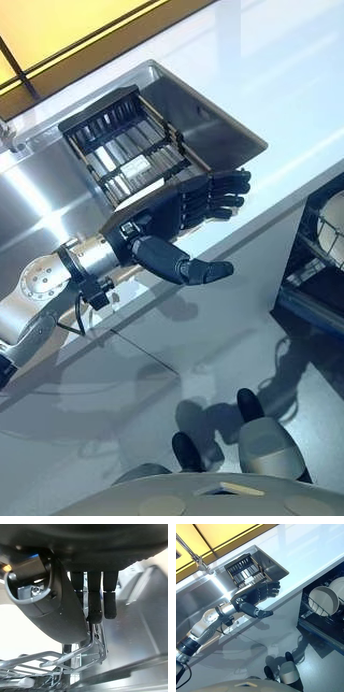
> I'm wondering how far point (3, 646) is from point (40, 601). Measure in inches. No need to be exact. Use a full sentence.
In the real scene, point (40, 601) and point (3, 646) are separated by 10 in, point to point.
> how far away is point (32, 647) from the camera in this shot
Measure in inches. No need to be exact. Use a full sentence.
As far as I can tell, point (32, 647) is 9 in from the camera.
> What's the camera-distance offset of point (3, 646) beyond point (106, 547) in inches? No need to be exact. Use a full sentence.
Behind point (106, 547), at a greater camera distance, sits point (3, 646), by 7 in.
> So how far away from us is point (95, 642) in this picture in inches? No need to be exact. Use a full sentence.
Point (95, 642) has a depth from the camera of 6 in.
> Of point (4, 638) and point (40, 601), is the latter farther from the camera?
No.
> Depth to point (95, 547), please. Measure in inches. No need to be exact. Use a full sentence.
The estimated depth of point (95, 547) from the camera is 2 in.
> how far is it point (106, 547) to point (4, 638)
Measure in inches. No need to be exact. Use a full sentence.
In the real scene, point (106, 547) and point (4, 638) are separated by 11 in, point to point.
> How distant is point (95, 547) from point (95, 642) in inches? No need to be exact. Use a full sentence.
Going straight from point (95, 642) to point (95, 547) covers 5 in.
